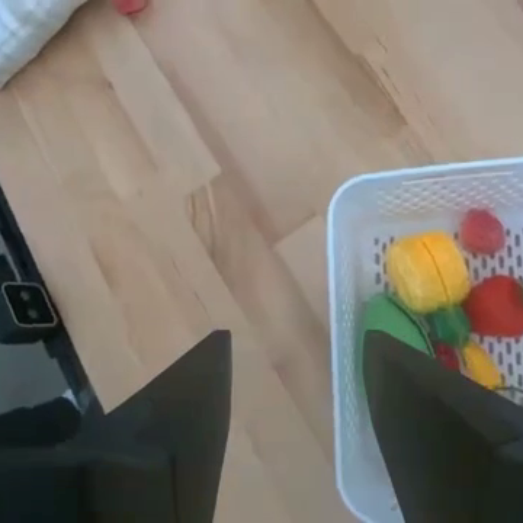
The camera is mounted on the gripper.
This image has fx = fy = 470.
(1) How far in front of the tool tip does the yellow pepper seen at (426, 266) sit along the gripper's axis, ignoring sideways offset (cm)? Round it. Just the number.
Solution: 18
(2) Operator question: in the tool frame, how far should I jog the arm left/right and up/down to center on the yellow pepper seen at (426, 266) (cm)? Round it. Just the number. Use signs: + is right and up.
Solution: [9, -5]
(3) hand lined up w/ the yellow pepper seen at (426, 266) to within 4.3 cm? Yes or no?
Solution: No.
